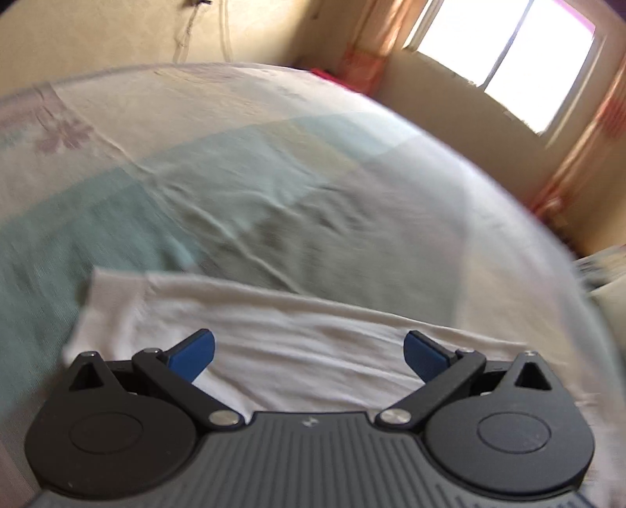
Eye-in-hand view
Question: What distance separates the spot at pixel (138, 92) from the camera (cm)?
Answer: 42.3 centimetres.

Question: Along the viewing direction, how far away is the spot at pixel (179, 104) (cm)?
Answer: 43.2 centimetres.

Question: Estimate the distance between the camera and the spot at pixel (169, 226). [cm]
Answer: 24.3 centimetres.

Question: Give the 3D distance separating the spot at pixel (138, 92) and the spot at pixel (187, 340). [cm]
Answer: 55.6 centimetres.

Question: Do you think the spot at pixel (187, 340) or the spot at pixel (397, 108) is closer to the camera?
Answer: The spot at pixel (187, 340).

